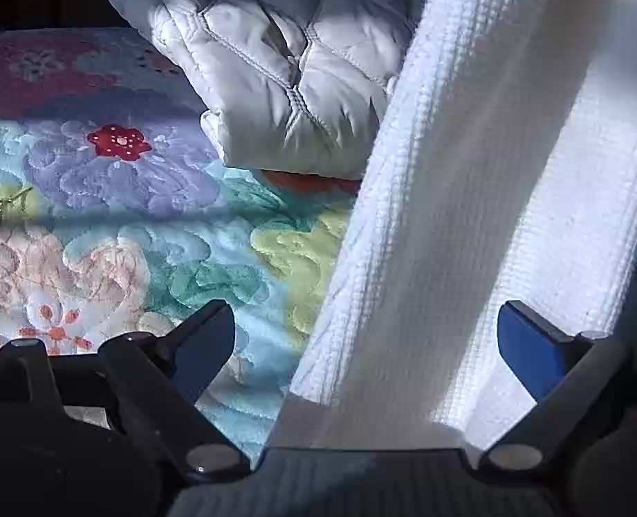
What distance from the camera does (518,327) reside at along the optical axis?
0.120 metres

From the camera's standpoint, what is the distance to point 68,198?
0.302 m

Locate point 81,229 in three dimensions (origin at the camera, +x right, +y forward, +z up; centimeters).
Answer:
(-14.2, 28.8, 1.4)

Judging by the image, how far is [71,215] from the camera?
0.960 feet

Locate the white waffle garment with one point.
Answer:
[521,121]

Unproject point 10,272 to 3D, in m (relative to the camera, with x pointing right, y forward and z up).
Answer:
(-0.170, 0.251, -0.013)

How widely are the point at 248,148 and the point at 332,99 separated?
6.9 cm

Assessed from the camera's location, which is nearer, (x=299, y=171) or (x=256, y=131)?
(x=256, y=131)

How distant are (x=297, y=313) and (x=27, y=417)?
220mm

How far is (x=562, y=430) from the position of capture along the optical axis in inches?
2.65

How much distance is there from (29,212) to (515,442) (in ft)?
0.993

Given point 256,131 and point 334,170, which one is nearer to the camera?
point 256,131

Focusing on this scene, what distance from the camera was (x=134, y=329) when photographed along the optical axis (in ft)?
0.826

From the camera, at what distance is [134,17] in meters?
0.345

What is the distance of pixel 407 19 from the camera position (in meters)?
0.408

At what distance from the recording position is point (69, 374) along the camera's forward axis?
92 millimetres

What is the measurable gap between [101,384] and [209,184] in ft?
0.875

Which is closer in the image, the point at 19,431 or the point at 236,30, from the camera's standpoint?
the point at 19,431
